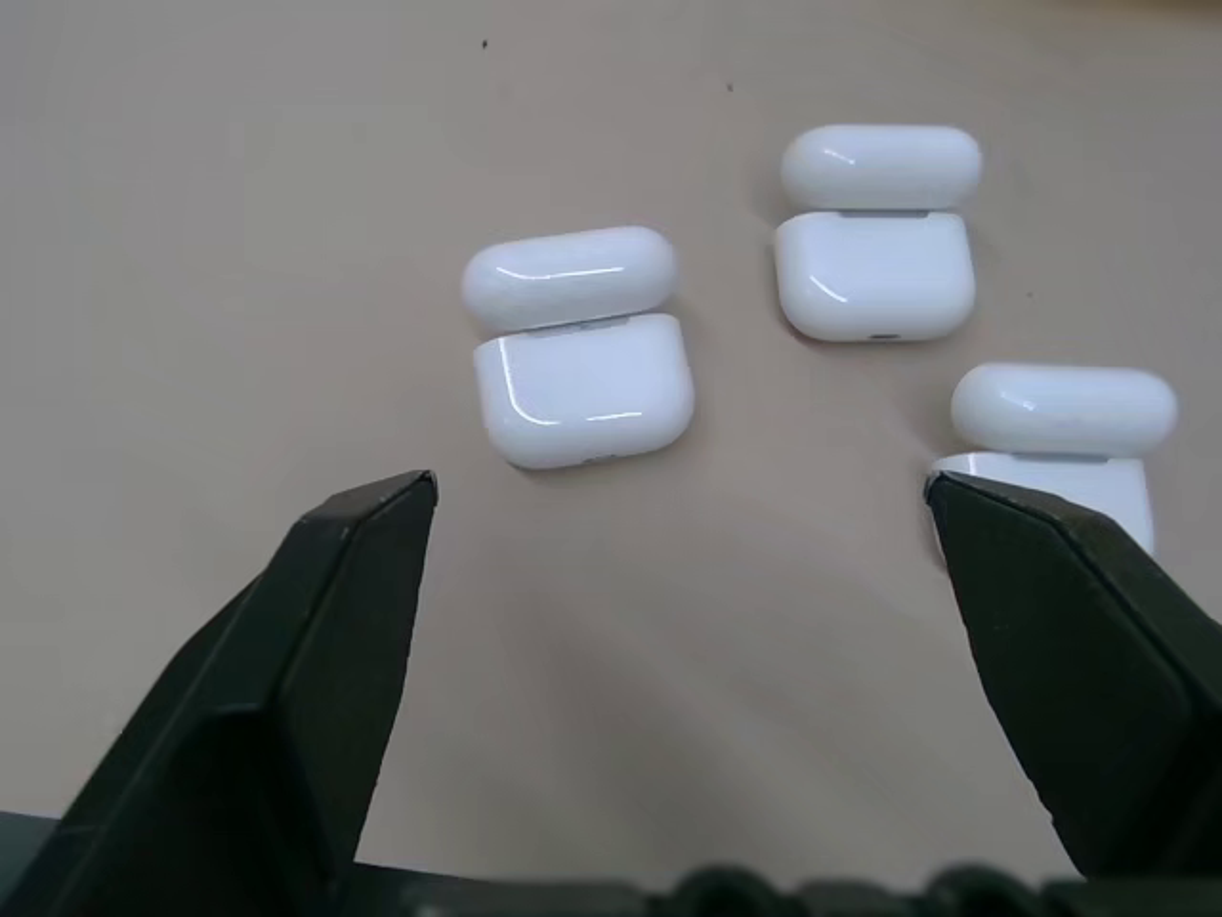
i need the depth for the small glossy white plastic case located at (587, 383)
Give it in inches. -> Roughly 6.5 inches from the viewpoint.
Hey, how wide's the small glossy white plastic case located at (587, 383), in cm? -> Roughly 4.7 centimeters.
